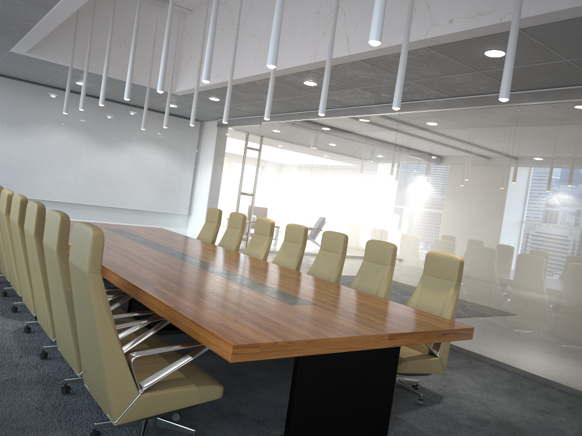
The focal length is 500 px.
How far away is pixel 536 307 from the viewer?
238 inches

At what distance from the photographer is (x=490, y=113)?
266 inches

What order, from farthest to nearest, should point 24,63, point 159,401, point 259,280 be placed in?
1. point 24,63
2. point 259,280
3. point 159,401

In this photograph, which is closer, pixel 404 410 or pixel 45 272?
pixel 45 272

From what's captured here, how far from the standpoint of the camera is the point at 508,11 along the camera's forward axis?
14.1 ft

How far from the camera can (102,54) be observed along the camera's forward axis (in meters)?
8.85

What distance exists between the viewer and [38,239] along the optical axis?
163 inches

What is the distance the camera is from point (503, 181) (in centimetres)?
652

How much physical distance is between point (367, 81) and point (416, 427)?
459cm

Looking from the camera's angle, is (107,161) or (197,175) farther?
(197,175)

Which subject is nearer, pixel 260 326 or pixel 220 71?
pixel 260 326

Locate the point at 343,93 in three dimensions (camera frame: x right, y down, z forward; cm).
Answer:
(82, -196, 790)

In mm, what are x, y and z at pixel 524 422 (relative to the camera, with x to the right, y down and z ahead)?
(2141, 1876, 4615)

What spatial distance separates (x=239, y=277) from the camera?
495cm

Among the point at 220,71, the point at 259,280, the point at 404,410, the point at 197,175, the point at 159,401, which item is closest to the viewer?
the point at 159,401

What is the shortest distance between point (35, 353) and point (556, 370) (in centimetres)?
554

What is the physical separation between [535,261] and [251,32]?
5.14 m

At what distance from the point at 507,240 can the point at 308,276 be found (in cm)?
267

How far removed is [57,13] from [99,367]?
15.2 feet

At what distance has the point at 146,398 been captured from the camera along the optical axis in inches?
119

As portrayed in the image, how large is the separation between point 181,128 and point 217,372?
9.35 m

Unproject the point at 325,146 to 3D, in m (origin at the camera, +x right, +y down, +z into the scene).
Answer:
(0.65, -1.34, 9.38)

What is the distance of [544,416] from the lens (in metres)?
4.84
